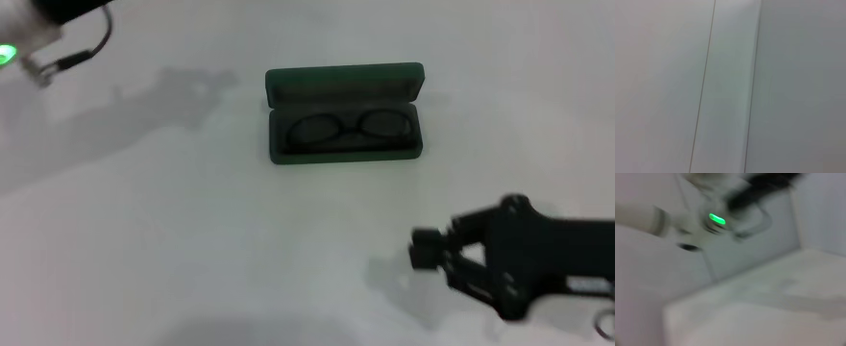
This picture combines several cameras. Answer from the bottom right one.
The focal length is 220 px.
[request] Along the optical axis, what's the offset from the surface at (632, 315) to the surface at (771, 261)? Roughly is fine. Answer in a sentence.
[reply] The surface at (771, 261) sits 12 cm further back.
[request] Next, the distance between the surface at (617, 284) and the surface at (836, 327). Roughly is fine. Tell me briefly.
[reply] Straight line: 63 cm.
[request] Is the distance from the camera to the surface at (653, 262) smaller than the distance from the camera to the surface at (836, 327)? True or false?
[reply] false
